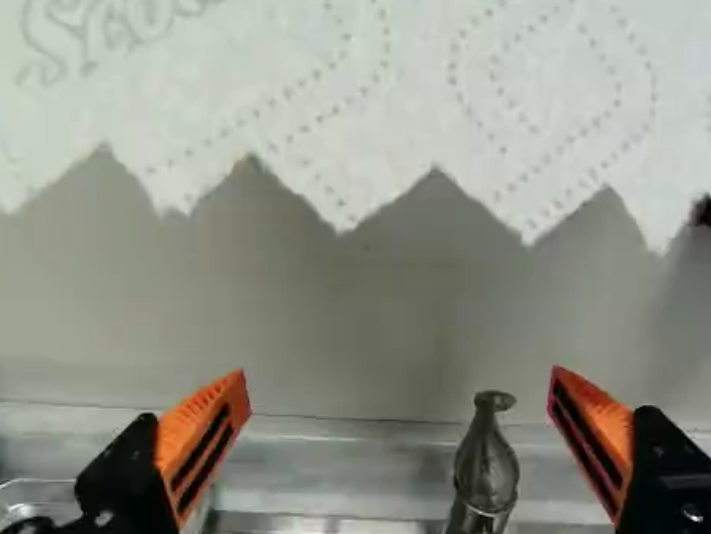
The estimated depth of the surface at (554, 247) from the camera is 280 mm.
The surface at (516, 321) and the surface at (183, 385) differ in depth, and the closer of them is the surface at (516, 321).
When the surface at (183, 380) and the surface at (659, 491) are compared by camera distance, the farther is the surface at (183, 380).
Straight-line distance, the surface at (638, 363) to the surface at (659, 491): 297 mm.
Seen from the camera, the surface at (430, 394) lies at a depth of 371 mm.
